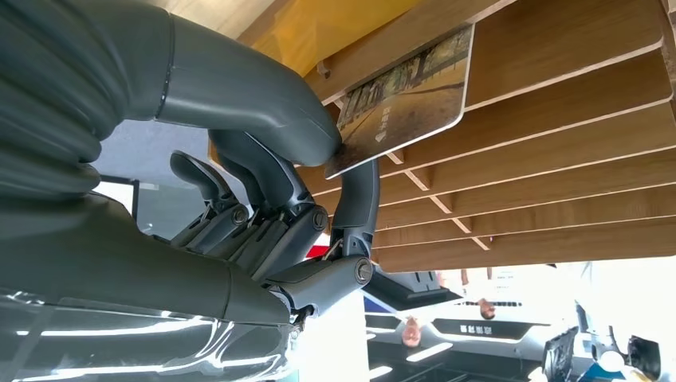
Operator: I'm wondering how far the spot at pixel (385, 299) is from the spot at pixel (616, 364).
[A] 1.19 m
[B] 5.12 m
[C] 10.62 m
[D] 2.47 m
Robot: A
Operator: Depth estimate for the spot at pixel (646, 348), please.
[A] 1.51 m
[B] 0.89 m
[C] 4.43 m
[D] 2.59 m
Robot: A
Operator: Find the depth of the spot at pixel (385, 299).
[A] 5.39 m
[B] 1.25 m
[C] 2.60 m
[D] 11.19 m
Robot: B
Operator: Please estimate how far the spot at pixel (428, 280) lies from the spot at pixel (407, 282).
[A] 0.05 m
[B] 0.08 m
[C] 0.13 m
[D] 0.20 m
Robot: C
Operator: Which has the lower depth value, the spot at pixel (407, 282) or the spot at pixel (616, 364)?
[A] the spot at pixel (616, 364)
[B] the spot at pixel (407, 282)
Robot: B
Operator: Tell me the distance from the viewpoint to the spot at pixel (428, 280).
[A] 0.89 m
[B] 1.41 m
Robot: B
